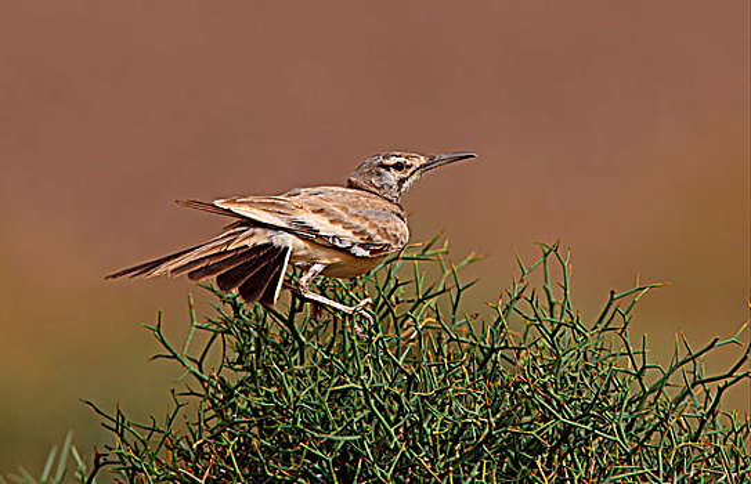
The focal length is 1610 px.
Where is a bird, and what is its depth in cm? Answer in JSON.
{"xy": [304, 234], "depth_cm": 85.7}
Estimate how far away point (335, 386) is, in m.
0.676
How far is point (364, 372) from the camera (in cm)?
68.4
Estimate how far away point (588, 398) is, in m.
0.676
